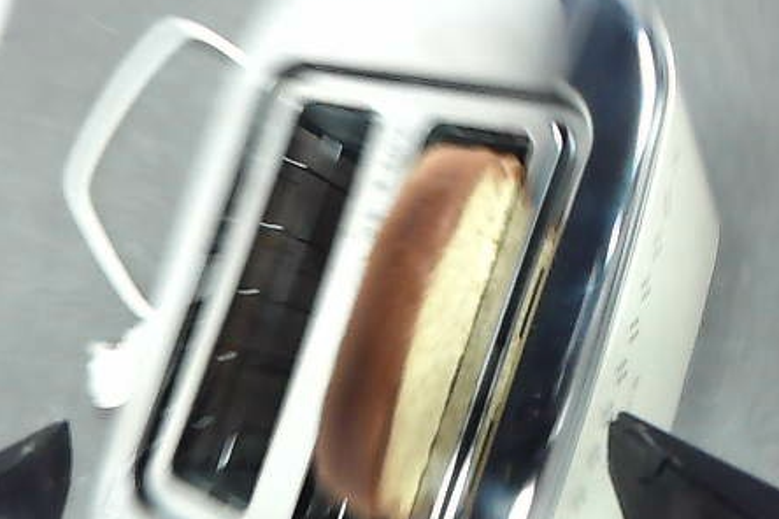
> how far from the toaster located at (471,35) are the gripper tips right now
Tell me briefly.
Close to 16 centimetres.
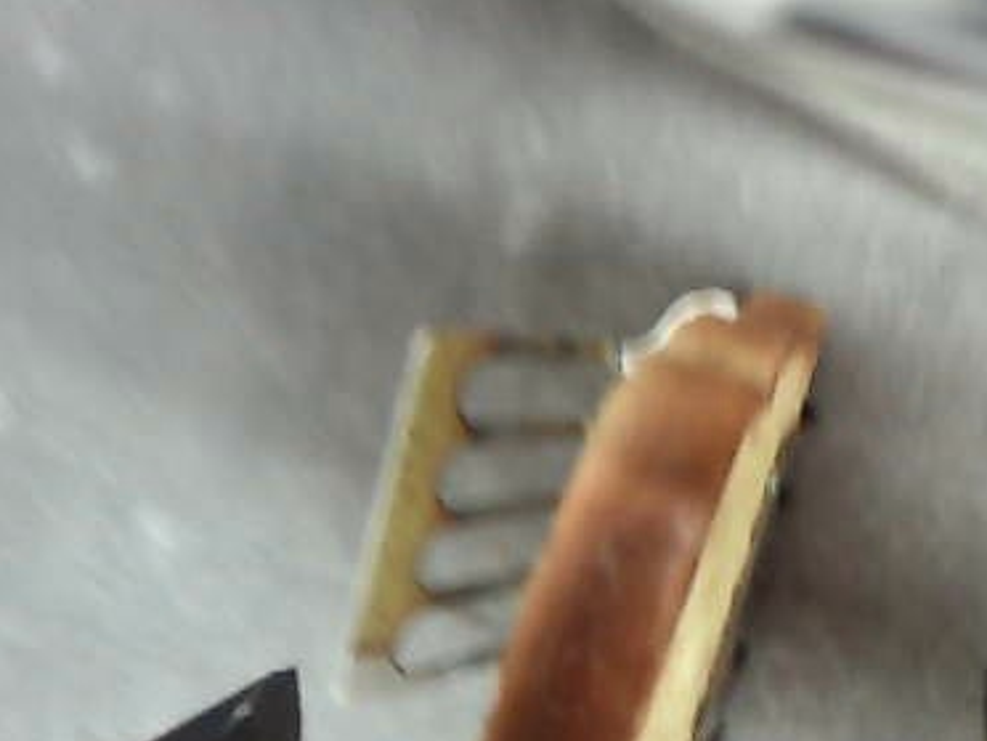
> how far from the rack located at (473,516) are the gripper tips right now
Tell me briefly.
Close to 16 centimetres.
